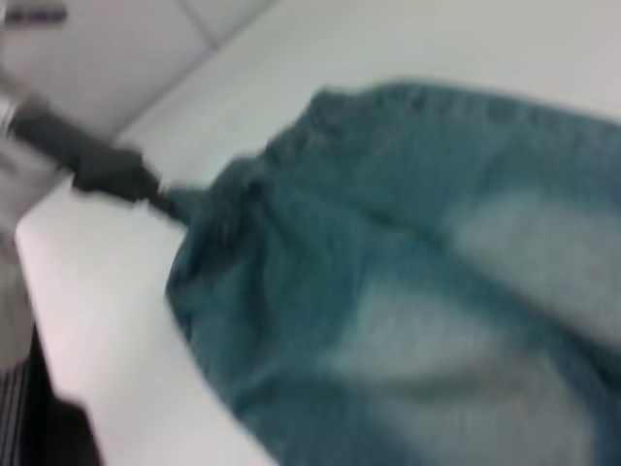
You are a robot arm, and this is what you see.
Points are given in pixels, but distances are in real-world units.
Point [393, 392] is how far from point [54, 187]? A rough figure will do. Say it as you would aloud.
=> seventy centimetres
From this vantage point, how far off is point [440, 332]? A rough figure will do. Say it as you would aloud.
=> thirty-seven centimetres
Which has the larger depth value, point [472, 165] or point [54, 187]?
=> point [54, 187]
